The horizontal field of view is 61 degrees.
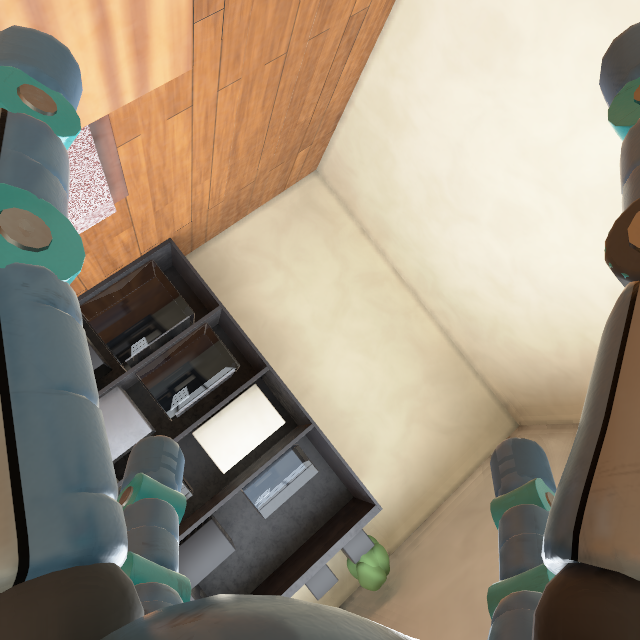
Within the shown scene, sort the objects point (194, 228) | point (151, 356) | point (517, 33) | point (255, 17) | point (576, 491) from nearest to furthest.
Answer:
point (576, 491), point (255, 17), point (517, 33), point (151, 356), point (194, 228)

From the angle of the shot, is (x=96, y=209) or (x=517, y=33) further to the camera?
(x=517, y=33)

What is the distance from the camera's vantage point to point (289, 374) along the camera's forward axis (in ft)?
13.534

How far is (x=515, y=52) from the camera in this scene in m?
2.430

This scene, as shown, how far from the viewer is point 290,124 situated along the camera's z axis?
3.272m

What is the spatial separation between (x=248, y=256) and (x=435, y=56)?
2.037 m

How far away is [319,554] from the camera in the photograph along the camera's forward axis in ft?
11.173

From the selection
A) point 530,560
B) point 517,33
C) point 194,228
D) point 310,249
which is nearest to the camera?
point 530,560

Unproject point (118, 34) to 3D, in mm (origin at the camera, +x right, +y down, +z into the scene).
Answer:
(-183, -259, 494)

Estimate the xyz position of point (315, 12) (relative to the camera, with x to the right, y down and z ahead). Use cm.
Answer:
(-1.9, -132.6, 234.8)

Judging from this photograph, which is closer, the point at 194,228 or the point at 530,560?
the point at 530,560

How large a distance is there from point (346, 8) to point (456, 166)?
43.14 inches

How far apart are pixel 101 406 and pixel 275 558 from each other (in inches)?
62.18

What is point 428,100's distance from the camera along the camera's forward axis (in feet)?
9.950

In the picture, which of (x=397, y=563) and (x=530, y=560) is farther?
(x=397, y=563)

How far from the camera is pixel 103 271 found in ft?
10.723

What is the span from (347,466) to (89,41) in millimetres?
3267

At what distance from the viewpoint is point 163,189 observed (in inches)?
112.09

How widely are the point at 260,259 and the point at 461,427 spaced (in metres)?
2.083

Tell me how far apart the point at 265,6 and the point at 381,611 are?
10.991 ft

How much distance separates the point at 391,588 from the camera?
3.572 m

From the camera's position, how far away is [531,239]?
306.2cm

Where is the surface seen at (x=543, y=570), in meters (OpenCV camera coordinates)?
(0.045, 0.051, 0.110)
